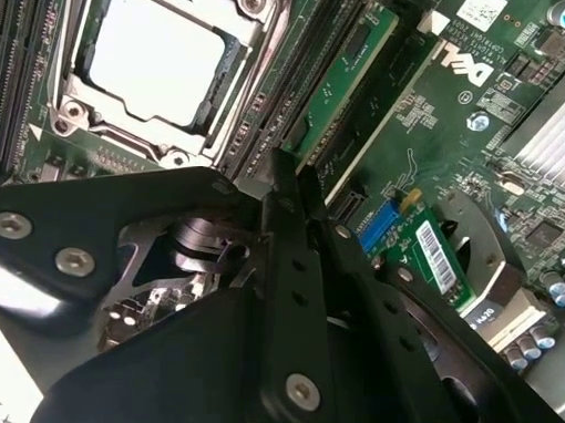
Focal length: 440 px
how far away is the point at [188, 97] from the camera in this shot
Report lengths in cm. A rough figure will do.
17 cm
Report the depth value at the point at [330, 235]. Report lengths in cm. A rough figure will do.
13 cm
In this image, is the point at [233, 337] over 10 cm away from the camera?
nope
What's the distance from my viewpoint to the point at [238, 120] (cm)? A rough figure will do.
18 cm
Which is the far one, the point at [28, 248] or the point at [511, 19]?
the point at [511, 19]
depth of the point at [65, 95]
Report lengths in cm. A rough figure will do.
17 cm
